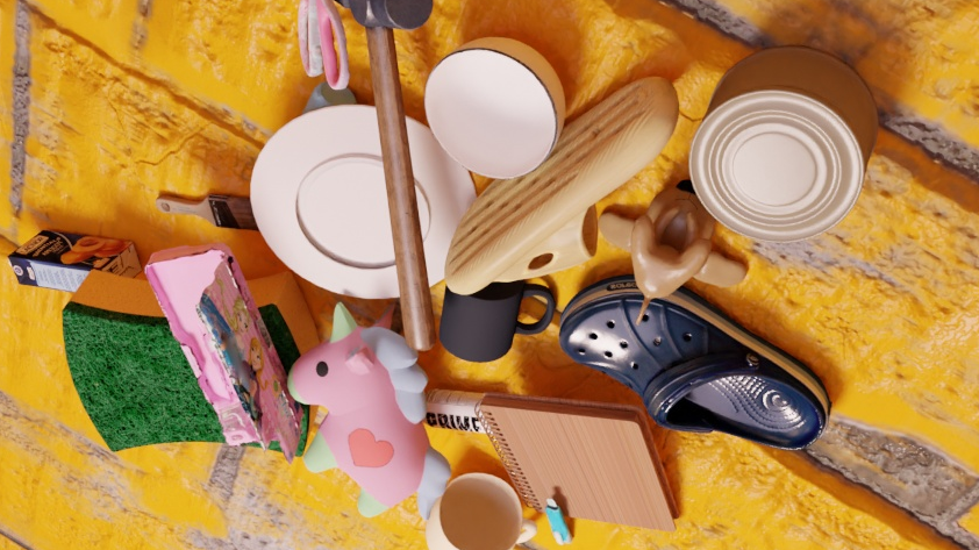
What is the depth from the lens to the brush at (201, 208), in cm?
109.2
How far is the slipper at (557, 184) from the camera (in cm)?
87.8
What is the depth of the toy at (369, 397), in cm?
106.8
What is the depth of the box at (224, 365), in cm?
102.3
